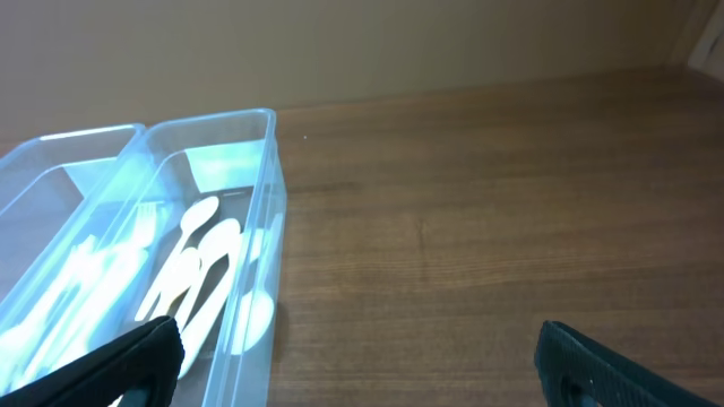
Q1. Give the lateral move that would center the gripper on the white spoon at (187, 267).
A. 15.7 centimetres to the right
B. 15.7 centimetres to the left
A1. B.

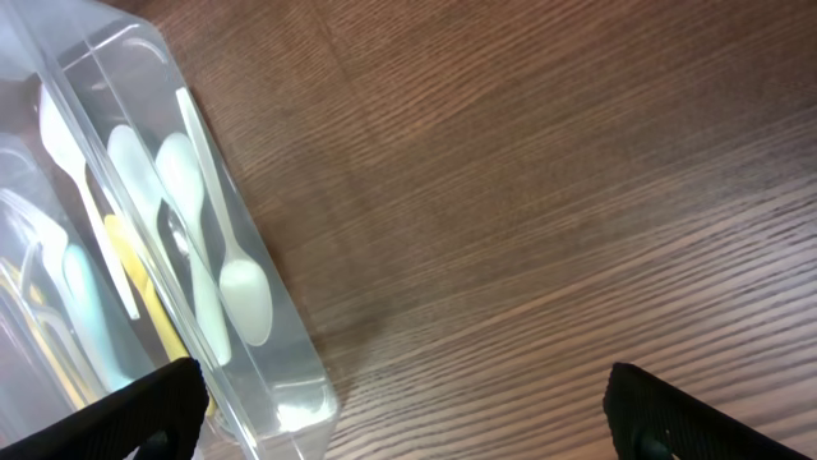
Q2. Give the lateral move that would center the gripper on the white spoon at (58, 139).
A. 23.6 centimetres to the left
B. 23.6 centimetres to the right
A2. A.

